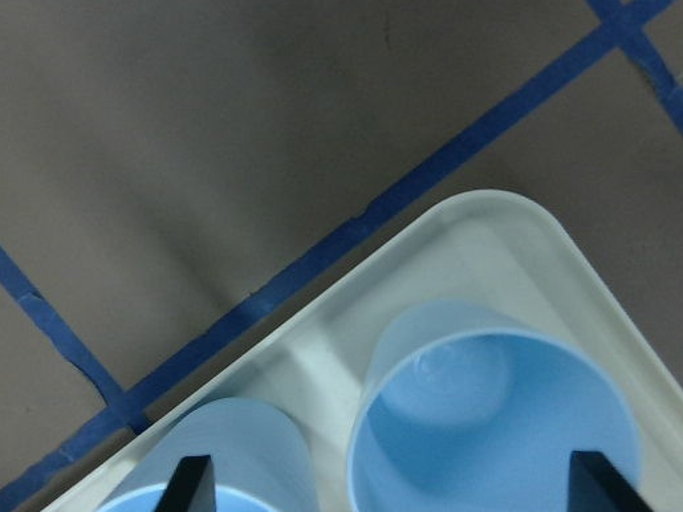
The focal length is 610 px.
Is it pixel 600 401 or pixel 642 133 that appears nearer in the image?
pixel 600 401

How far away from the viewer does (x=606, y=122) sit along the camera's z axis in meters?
0.231

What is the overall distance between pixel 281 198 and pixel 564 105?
111 millimetres

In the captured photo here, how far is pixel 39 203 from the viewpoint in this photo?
0.233 m

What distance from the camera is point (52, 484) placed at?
0.817 ft

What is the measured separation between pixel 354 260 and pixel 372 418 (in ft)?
0.194

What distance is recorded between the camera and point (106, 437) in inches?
9.69

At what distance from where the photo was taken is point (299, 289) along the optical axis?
238 millimetres

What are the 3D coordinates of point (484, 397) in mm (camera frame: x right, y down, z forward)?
(55, 55, 239)

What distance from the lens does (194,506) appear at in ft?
0.420

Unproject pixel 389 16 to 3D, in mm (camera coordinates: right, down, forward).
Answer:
(17, -88, 224)

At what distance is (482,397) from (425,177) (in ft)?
0.288

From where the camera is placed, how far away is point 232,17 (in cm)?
22.3

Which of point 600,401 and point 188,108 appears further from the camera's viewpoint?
point 188,108

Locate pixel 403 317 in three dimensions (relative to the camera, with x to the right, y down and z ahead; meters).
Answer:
(0.023, 0.023, 0.231)

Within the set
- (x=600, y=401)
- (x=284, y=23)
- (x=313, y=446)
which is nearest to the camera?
(x=600, y=401)

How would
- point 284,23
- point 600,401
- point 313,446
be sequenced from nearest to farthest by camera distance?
point 600,401 → point 284,23 → point 313,446

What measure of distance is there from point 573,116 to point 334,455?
0.161m

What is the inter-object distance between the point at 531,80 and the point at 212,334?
0.155m

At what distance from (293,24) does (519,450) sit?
172 millimetres

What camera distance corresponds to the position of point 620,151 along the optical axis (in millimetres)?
232

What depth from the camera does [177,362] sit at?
0.794 feet

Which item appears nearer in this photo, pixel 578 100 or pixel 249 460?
pixel 249 460
